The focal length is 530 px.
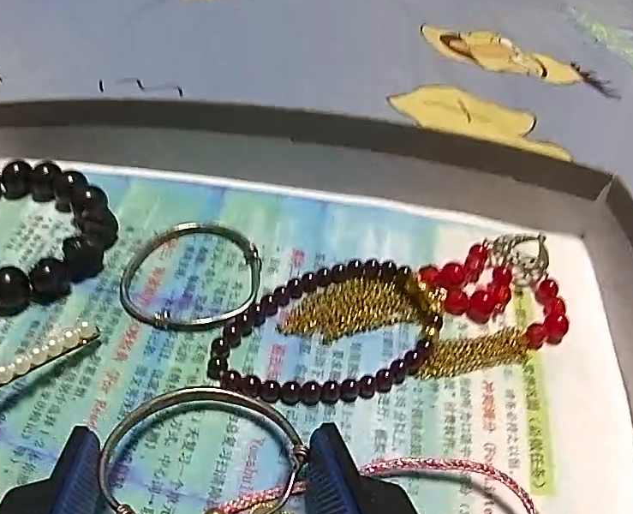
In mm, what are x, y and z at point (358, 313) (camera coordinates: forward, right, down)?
(169, 14, 18)

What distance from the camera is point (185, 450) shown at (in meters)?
0.129

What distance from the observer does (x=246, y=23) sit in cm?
35.0

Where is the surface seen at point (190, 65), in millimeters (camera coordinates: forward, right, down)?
(291, -69, -114)

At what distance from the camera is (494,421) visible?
0.476ft

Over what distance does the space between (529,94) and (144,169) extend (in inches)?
9.80

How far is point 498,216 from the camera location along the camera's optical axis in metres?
0.206

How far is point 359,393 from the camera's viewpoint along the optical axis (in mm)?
146

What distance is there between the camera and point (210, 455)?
0.129 m

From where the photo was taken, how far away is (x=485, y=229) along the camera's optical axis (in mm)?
203

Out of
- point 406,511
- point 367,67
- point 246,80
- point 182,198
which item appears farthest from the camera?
point 367,67

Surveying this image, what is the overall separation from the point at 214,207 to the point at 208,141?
2.7 cm

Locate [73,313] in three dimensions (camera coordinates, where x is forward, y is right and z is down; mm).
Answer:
(156, -78, 18)

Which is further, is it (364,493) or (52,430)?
(52,430)

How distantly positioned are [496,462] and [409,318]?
0.178ft

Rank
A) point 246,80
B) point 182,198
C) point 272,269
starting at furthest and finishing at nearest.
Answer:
1. point 246,80
2. point 182,198
3. point 272,269

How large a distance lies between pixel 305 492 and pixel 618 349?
0.407ft

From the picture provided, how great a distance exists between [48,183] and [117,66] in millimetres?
128

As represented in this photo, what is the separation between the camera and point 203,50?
31.0cm

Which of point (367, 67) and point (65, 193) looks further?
point (367, 67)

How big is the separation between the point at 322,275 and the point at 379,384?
0.043 meters

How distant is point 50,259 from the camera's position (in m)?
0.158

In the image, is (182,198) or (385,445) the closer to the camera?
(385,445)
